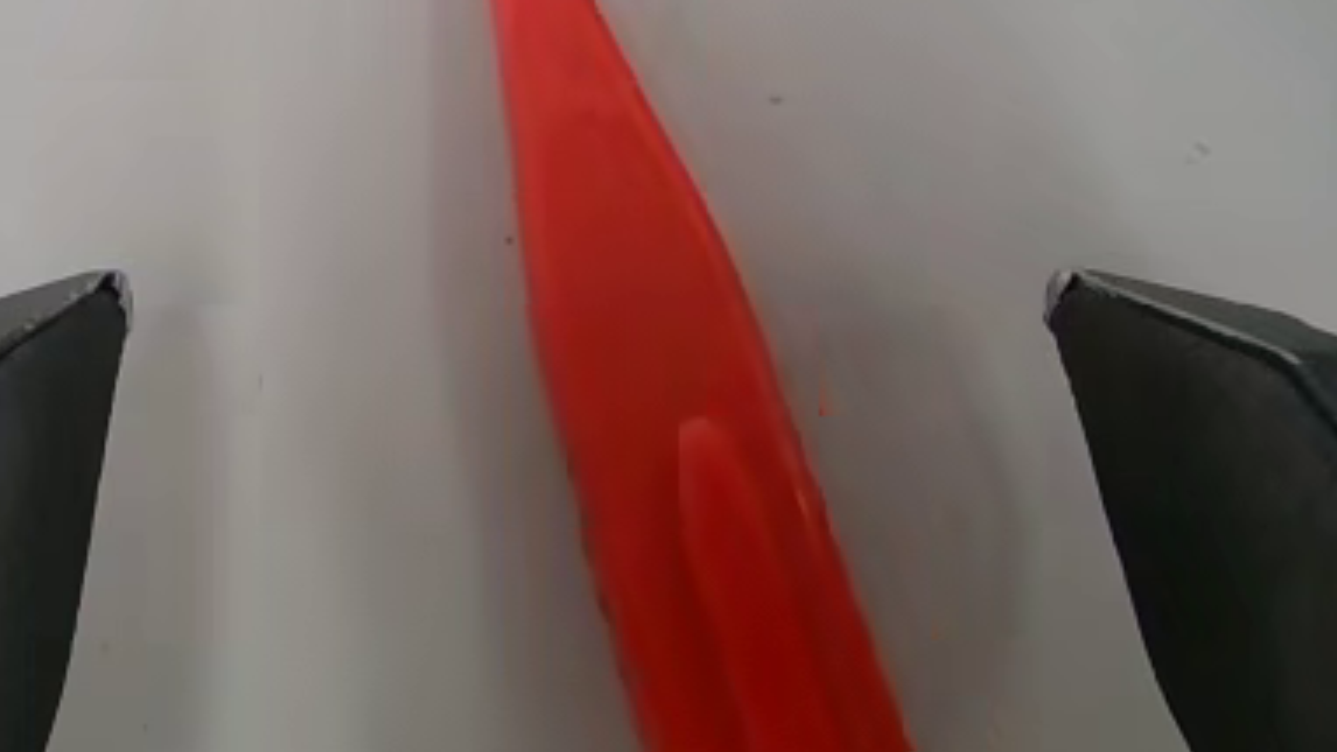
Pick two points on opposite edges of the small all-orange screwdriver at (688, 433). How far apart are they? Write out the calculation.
Actual size ≈ 1.7 cm
Edge pixels: (569, 476), (787, 398)
Size in the image = sqrt((787 - 569)^2 + (476 - 398)^2) = 232 px
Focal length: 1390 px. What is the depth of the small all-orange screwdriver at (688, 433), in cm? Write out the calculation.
Distance from the camera = focal length * actual size / size in the image = 1390 * 1.7 / 232 = 10.2 cm
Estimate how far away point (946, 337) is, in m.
0.111
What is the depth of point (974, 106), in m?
0.121
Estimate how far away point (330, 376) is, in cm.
11.4
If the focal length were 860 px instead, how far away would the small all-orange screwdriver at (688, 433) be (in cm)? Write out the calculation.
Distance from the camera = focal length * actual size / size in the image = 860 * 1.7 / 232 = 6.3 cm
